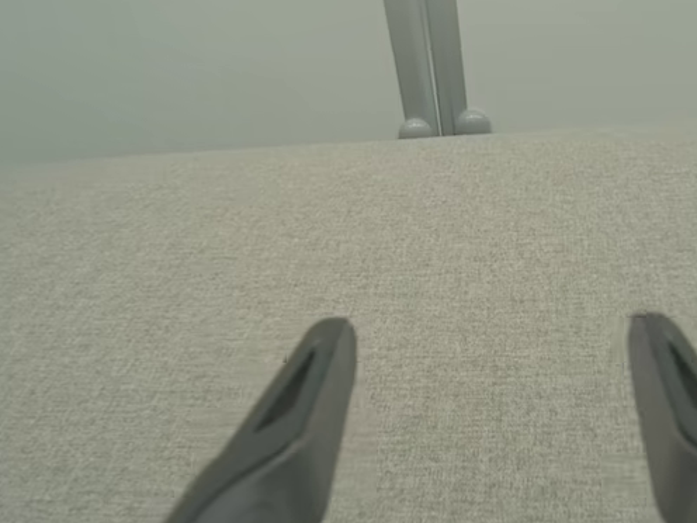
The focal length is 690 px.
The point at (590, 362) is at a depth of 9 inches.
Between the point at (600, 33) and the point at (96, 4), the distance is 20 inches.
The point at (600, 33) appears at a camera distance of 26 inches.
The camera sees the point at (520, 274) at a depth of 11 inches.
